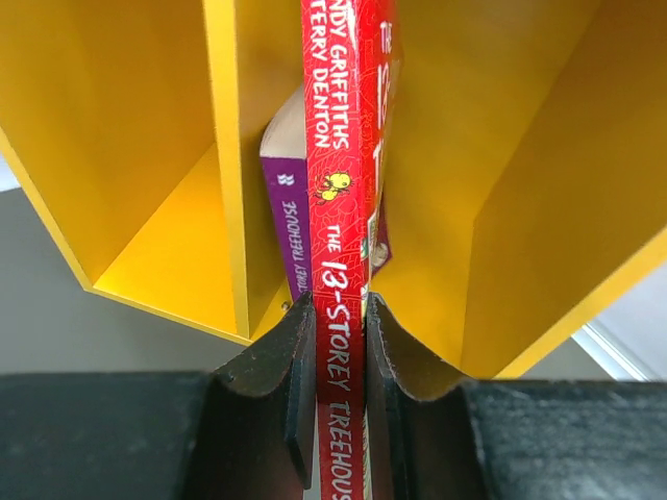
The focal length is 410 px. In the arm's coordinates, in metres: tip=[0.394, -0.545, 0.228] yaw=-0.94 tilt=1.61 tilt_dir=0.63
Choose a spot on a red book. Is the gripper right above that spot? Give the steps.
Red book: at (350, 47)
Going straight down, the gripper lands at: (341, 303)
Offset right in the image ≈ -0.012 m (measured in the arm's xy plane; from this camera angle, the point appears right of the landing spot)
Offset up in the image ≈ 0.021 m
Image right, in the arm's axes = (cos(yaw), sin(yaw)) = (cos(-0.94), sin(-0.94)) = (0.590, -0.808)
Image up, in the arm's axes = (-sin(yaw), cos(yaw)) = (0.808, 0.590)
Move = offset right × image right + offset up × image up = -0.012 × (0.590, -0.808) + 0.021 × (0.808, 0.590) = (0.010, 0.022) m
Target = tip + move = (0.394, -0.545) + (0.010, 0.022) = (0.404, -0.523) m
Length of the move = √(0.010² + 0.022²) = 0.024 m
Lined up (within 0.02 m)? 0.024 ≥ 0.02, so no
